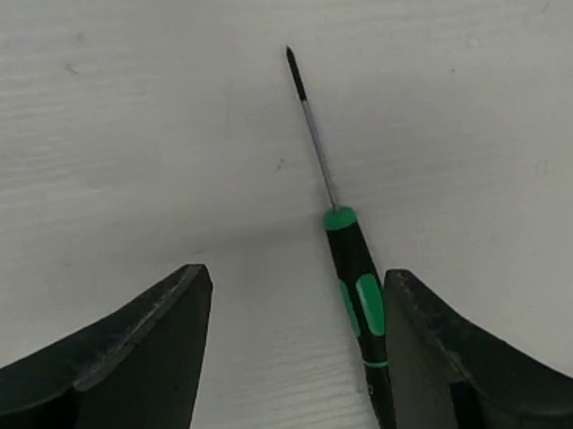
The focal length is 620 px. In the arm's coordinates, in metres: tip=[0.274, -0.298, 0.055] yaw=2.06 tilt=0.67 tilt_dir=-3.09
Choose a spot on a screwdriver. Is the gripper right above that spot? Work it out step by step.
Screwdriver: at (350, 252)
Spot straight below the gripper: (263, 239)
Offset right in the image ≈ 0.024 m
Offset up in the image ≈ -0.004 m
Image right, in the arm's axes = (cos(yaw), sin(yaw)) = (cos(2.06), sin(2.06)) = (-0.470, 0.883)
Image up, in the arm's axes = (-sin(yaw), cos(yaw)) = (-0.883, -0.470)
Move = offset right × image right + offset up × image up = 0.024 × (-0.470, 0.883) + (-0.004) × (-0.883, -0.470) = (-0.008, 0.023) m
New position = tip + move = (0.274, -0.298) + (-0.008, 0.023) = (0.266, -0.275) m
Length of the move = √((-0.008)² + 0.023²) = 0.024 m
Lined up (within 0.02 m)? 0.024 ≥ 0.02, so no
